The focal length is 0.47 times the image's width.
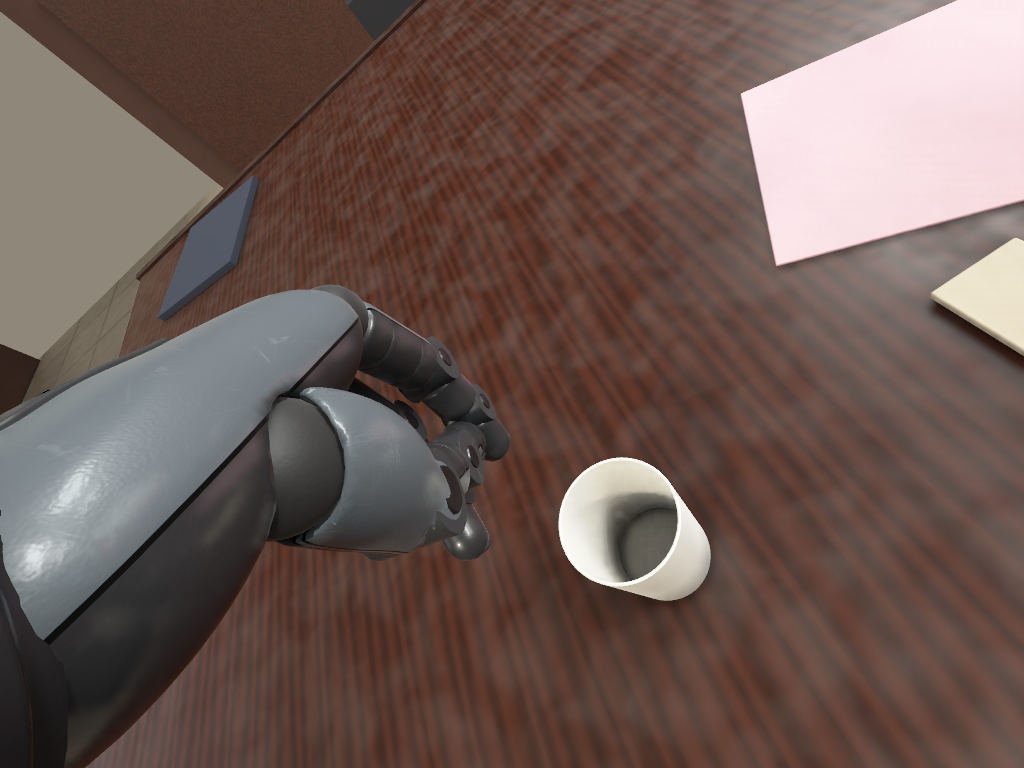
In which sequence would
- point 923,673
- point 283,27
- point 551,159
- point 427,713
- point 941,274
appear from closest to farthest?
1. point 923,673
2. point 941,274
3. point 427,713
4. point 551,159
5. point 283,27

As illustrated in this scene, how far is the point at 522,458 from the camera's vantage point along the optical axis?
0.46 metres

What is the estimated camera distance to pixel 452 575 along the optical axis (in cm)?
44.3

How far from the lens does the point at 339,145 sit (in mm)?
1123

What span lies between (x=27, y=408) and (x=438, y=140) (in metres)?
0.91

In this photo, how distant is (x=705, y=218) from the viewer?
48.0 centimetres

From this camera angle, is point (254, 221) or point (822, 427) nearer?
point (822, 427)

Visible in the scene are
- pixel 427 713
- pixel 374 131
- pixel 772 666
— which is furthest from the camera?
pixel 374 131

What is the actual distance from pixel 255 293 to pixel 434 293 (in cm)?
51.6

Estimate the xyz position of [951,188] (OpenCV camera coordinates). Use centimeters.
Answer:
(32.4, -14.4, 36.8)

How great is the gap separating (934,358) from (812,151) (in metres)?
0.23

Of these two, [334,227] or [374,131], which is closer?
[334,227]

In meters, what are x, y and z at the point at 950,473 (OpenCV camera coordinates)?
(0.259, 0.053, 0.295)

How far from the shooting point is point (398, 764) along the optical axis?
0.39m

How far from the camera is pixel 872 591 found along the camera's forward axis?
289 mm

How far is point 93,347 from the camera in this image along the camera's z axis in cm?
432.8

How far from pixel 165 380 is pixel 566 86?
79.7 centimetres

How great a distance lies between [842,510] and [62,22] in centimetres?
431.7

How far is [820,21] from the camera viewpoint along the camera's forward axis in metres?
0.52

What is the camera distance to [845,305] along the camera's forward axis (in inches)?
14.66

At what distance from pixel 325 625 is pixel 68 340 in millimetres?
6141

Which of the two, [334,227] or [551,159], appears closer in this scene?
[551,159]

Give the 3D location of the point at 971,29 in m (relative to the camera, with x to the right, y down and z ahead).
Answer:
(0.386, -0.298, 0.421)
